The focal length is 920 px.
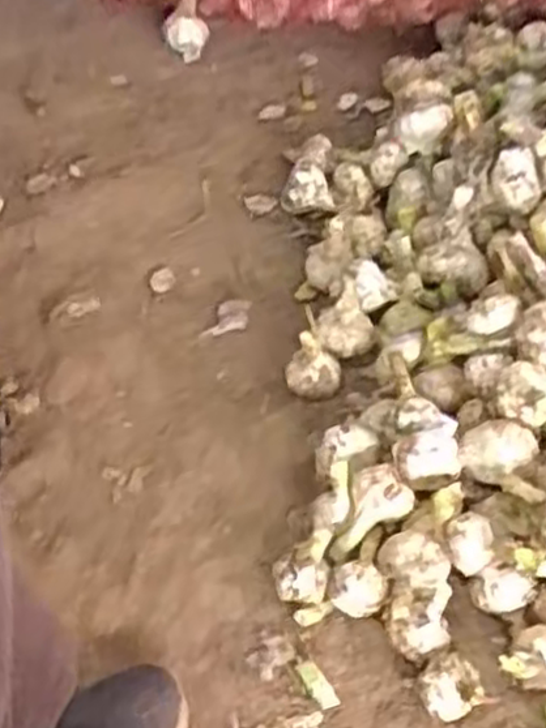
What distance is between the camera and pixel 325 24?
1249 mm

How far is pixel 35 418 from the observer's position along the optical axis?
841 mm

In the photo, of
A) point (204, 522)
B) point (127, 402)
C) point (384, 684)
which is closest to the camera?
point (384, 684)

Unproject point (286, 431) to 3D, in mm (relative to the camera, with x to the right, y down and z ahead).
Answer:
(13, 61, 825)

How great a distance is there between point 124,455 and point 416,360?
0.884 feet

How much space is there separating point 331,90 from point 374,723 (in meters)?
0.79

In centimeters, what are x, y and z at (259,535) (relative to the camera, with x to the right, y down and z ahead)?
(-1.1, 13.9, 73.6)

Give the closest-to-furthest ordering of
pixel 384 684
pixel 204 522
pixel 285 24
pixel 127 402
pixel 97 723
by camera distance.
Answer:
pixel 97 723
pixel 384 684
pixel 204 522
pixel 127 402
pixel 285 24

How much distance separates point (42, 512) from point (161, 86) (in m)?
0.59

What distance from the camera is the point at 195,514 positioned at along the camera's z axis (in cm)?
74.5

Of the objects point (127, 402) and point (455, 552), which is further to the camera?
point (127, 402)

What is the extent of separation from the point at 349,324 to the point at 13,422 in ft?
1.03

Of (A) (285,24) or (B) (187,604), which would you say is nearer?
(B) (187,604)

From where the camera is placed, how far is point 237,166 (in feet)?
3.53

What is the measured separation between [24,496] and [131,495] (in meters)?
0.10

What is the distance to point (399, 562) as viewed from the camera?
2.222 feet

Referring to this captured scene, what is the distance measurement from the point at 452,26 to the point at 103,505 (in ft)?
2.63

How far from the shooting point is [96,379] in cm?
87.6

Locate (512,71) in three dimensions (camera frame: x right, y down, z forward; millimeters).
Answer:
(273, -327, 1084)

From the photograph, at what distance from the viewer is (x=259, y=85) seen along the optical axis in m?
1.17

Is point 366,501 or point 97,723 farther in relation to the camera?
point 366,501

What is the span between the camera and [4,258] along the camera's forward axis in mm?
943

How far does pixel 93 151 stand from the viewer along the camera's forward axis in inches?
42.18
